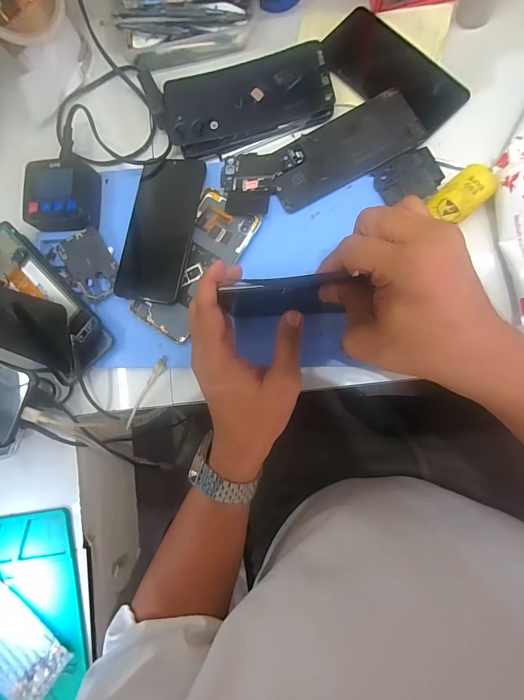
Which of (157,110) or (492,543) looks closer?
(492,543)

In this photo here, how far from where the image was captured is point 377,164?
1.138 feet

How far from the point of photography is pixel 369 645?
0.683ft

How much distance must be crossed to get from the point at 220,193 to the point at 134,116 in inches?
6.05

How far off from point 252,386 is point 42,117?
423 millimetres

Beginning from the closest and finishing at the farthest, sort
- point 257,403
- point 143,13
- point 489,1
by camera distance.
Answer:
1. point 257,403
2. point 489,1
3. point 143,13

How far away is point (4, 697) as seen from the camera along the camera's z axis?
33.8 cm

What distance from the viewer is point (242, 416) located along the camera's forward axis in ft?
0.872

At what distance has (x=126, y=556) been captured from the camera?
17.06 inches

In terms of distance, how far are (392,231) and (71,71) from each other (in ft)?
1.451

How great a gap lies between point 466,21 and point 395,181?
0.194 meters

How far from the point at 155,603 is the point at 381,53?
0.649m

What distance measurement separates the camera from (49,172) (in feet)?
1.187

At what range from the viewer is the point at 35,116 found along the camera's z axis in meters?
0.405

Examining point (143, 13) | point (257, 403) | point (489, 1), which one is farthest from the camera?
point (143, 13)

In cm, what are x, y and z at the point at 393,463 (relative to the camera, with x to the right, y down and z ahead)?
(18.3, 15.8, 47.9)

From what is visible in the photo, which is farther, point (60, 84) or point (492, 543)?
point (60, 84)

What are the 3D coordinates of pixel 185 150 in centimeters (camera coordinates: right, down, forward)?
(-8.4, -21.9, 37.5)

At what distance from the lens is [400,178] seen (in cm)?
34.2

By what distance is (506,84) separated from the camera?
1.131ft

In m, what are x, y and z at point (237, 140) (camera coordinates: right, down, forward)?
(-0.027, -0.226, 0.371)

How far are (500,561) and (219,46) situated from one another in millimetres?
566

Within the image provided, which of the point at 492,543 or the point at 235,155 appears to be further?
the point at 235,155
